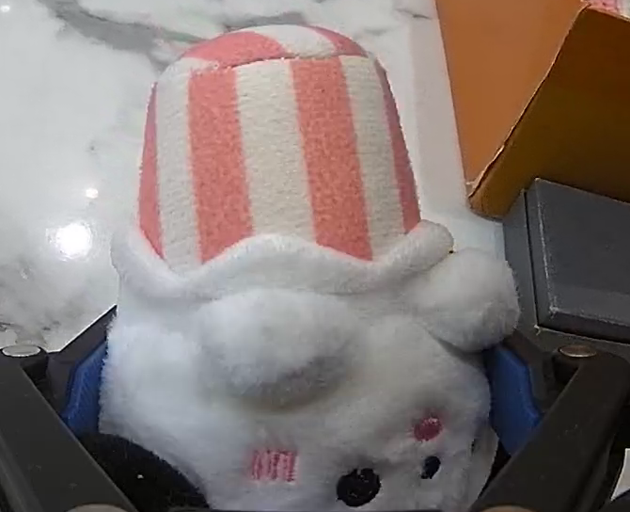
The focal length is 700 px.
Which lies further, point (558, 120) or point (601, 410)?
point (558, 120)

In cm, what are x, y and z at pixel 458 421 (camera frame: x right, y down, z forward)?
(2.4, 2.8, 11.5)

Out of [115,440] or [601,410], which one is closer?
[601,410]

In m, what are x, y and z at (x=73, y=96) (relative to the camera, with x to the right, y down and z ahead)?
(-0.110, -0.070, 0.301)

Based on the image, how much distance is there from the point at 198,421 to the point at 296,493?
1.9 cm

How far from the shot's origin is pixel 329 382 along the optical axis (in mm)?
104

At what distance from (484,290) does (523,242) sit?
0.18m

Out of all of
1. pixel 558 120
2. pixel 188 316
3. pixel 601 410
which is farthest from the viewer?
pixel 558 120

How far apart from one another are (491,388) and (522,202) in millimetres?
194

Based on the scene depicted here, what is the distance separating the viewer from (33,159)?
275 mm

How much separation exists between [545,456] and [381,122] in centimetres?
6.6

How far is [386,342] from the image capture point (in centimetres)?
10.9

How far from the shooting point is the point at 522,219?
294 millimetres

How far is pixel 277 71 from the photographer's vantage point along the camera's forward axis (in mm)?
114

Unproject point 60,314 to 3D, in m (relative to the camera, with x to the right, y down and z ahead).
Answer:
(-0.089, 0.023, 0.237)

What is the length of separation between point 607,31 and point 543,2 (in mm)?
39

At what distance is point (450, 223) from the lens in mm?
310

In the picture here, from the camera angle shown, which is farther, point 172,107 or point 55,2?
point 55,2

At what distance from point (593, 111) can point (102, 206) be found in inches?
7.88

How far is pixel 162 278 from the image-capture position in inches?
4.31

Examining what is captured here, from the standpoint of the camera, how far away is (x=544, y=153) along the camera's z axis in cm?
28.3

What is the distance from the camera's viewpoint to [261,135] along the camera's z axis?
0.11 metres

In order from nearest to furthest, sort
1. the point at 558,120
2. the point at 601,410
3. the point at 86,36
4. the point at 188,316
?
1. the point at 601,410
2. the point at 188,316
3. the point at 558,120
4. the point at 86,36
